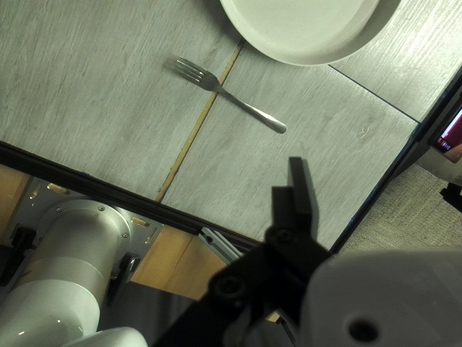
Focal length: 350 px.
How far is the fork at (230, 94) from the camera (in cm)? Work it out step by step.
Real size ≈ 17.8 cm
Endpoints: (174, 62), (286, 127)
Size in the image = √((286 − 174)² + (127 − 62)²) = 129 px
Depth = focal length × real size / size in the image = 350 × 17.8 / 129 = 48.3 cm
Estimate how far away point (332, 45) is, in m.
0.469
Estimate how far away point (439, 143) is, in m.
0.564
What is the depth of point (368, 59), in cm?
49.3
